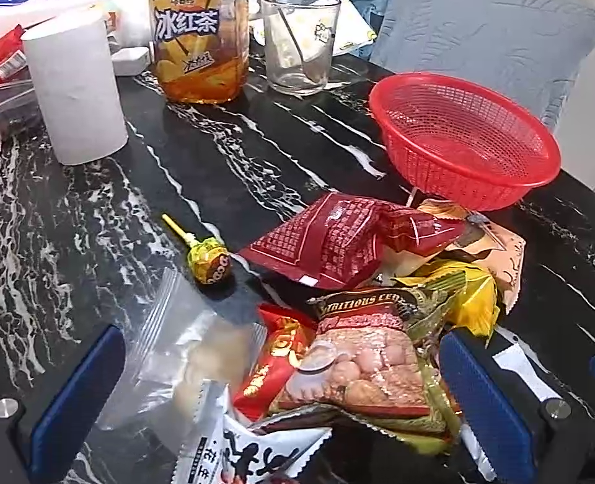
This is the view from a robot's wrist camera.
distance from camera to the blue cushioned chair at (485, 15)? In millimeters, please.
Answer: 545 millimeters
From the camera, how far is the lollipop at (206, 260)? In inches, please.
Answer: 8 inches
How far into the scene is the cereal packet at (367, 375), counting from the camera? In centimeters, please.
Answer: 13 centimeters
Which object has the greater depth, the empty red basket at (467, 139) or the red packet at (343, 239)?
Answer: the empty red basket
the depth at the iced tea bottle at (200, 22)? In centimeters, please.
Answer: 31 centimeters
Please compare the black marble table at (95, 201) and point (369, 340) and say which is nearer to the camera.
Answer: point (369, 340)
